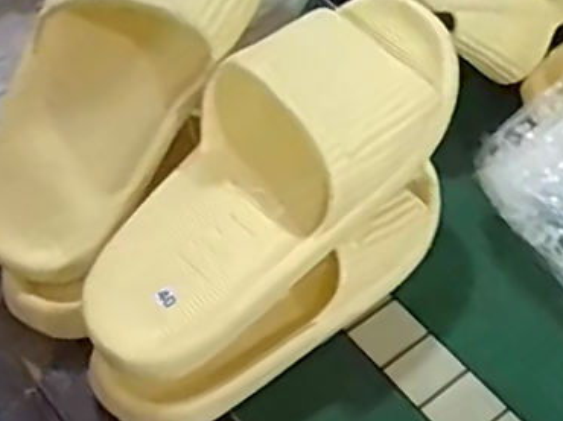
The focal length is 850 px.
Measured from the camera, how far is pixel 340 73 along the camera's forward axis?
1.445 feet

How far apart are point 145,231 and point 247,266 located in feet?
0.213

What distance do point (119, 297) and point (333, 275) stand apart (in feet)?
0.385

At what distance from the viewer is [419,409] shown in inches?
18.36

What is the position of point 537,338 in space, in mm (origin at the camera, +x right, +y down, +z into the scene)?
(148, 74, 487)

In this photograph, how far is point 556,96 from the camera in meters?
0.532

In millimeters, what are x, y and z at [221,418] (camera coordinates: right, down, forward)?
(-32, 112, 455)

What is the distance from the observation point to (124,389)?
17.19 inches

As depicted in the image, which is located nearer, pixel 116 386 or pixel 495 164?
pixel 116 386

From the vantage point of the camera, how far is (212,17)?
48.3cm

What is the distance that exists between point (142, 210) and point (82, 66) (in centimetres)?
8.8

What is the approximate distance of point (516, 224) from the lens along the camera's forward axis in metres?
0.512

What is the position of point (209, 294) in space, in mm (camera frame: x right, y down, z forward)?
(-38, 44, 442)

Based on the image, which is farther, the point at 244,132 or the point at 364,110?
the point at 244,132

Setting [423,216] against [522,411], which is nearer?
[522,411]

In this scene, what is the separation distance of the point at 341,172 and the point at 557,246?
0.157 metres

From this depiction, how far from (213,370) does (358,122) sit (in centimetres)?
15.2

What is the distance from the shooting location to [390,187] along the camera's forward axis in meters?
0.457

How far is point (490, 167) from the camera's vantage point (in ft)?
1.714

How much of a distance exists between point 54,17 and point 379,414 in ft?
0.916

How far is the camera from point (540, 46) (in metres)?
0.622
